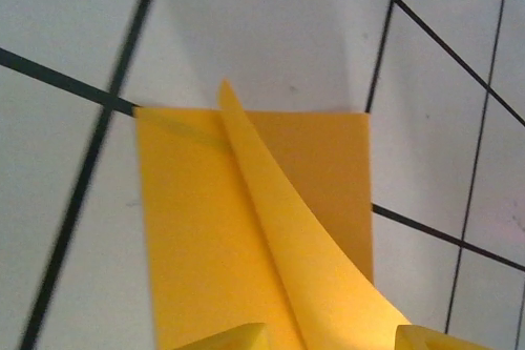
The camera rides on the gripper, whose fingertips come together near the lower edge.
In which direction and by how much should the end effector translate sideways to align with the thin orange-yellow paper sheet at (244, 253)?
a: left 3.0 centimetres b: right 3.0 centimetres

a

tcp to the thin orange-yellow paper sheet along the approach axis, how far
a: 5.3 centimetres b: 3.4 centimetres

a

